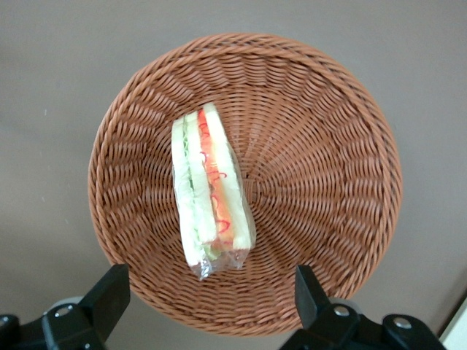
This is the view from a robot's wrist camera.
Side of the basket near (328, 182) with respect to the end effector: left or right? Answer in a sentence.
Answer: The lateral correction needed for the basket near (328, 182) is to the right.
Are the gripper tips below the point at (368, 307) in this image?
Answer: No.
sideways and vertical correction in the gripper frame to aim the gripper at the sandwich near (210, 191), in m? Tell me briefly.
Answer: Move 0.007 m left and 0.034 m up.
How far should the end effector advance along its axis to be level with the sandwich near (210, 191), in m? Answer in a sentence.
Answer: The approach-axis offset between the TCP and the sandwich near (210, 191) is 0.058 m.
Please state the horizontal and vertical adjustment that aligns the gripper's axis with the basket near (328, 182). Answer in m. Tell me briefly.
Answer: Move the gripper 0.113 m right and 0.025 m up.
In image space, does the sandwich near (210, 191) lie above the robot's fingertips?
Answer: Yes.
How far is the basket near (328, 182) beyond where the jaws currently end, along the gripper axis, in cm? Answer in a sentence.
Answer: Along the tool axis, the basket near (328, 182) sits beyond the tool tip by 14.5 cm.
